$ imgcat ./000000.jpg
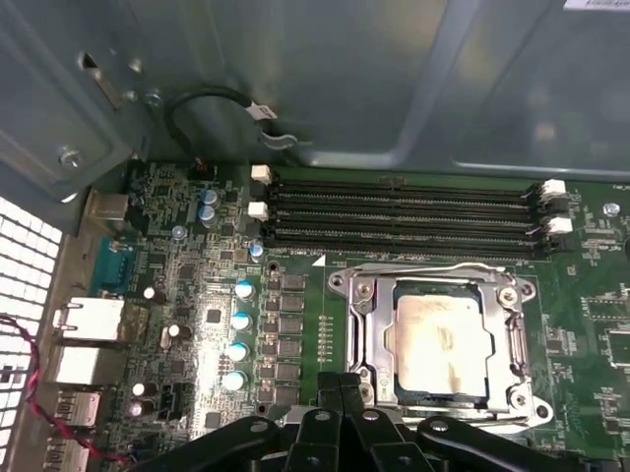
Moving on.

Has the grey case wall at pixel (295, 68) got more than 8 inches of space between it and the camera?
No
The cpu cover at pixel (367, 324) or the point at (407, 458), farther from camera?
The cpu cover at pixel (367, 324)
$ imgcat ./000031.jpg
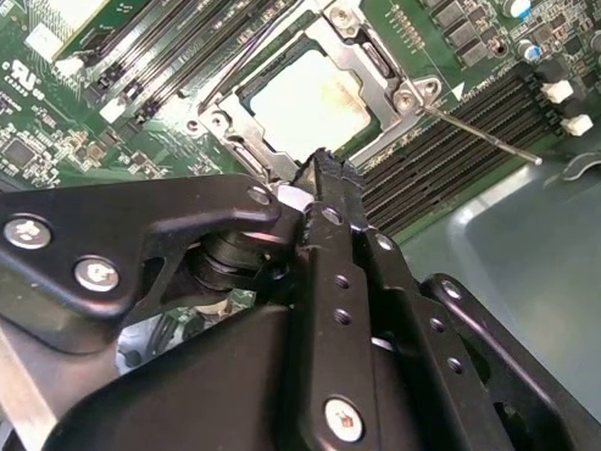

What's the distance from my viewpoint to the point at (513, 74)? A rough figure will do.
8 inches
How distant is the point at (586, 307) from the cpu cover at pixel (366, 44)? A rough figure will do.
5 inches
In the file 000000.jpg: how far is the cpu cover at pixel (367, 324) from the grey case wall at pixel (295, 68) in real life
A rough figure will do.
5 inches
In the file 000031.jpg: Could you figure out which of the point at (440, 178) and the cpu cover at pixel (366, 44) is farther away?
The point at (440, 178)
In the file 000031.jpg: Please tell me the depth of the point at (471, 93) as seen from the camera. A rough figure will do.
8 inches
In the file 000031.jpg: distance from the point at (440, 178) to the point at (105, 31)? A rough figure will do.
6 inches
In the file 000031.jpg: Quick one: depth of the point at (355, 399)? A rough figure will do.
3 inches
